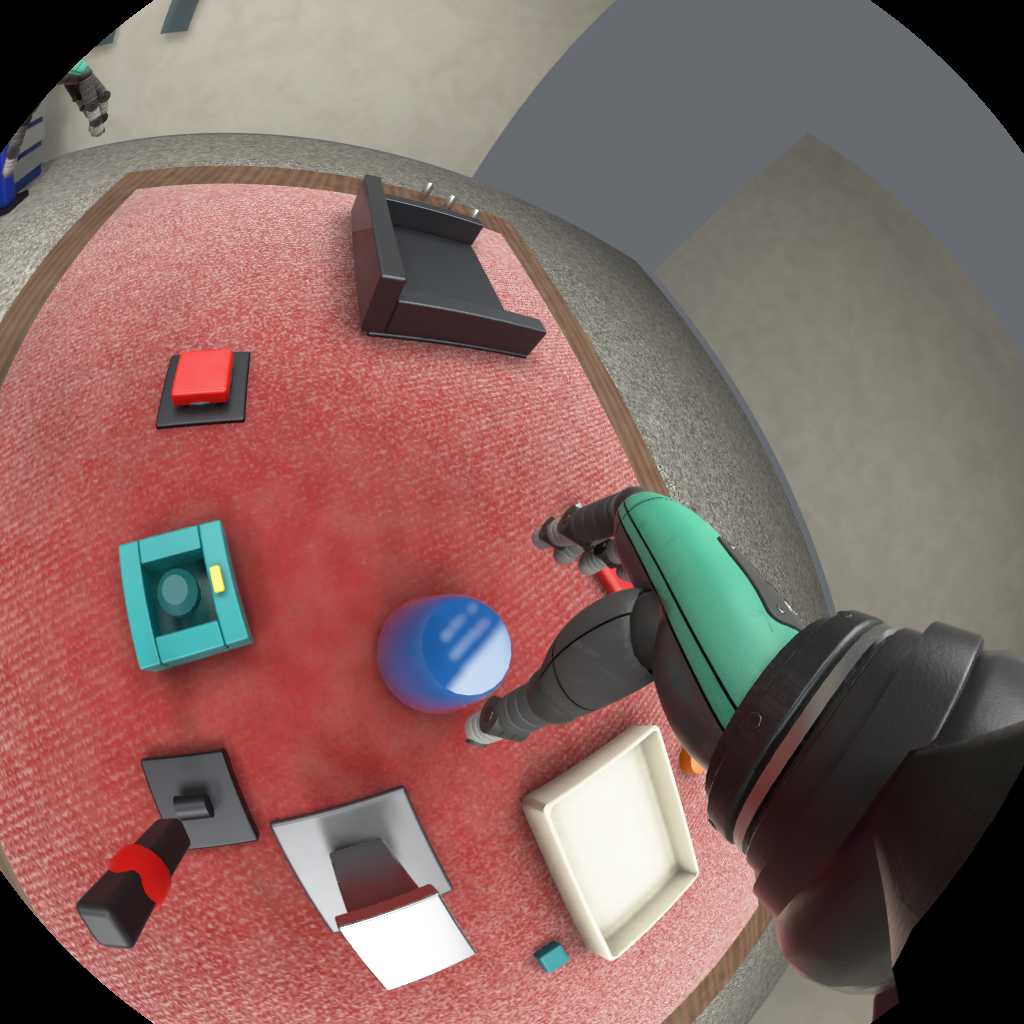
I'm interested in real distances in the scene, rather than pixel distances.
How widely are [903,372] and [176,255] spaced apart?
21.604ft

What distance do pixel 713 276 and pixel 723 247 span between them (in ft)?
2.056

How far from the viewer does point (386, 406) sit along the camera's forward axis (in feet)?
1.186

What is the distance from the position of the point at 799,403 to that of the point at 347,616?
20.608ft

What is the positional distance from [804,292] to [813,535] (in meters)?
3.767

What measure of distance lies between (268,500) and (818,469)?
20.360 feet

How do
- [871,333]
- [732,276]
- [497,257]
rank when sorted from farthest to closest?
[732,276], [871,333], [497,257]

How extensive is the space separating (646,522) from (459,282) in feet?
1.882

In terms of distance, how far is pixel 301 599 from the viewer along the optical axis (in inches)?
9.72

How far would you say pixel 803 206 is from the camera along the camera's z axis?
3305 millimetres

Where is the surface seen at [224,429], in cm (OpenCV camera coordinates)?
(-25.2, -7.2, 25.7)

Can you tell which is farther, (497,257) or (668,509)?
(497,257)

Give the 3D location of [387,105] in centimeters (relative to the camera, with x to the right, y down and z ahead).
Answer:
(-138.1, -450.8, 223.4)

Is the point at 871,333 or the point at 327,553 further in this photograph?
the point at 871,333

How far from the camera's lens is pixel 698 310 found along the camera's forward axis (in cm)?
542.9

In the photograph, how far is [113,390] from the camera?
196mm

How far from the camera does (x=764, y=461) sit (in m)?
4.196

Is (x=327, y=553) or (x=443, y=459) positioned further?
(x=443, y=459)

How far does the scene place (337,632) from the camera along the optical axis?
0.252 metres

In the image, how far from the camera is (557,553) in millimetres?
223

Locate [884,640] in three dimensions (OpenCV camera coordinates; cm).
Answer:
(6.9, 2.4, 4.3)

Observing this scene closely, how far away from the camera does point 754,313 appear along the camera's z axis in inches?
182.26

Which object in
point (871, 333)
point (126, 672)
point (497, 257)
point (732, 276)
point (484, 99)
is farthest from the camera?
point (732, 276)
